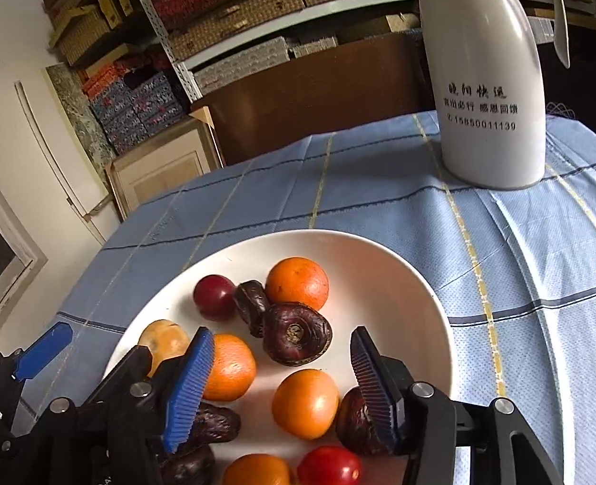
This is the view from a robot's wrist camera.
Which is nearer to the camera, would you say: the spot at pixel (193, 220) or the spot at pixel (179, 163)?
The spot at pixel (193, 220)
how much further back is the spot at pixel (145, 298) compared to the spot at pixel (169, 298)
Around 0.072 m
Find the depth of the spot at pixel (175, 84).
Around 1.087 m
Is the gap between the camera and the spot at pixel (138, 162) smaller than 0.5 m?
No
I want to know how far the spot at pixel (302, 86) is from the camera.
Around 0.975 m
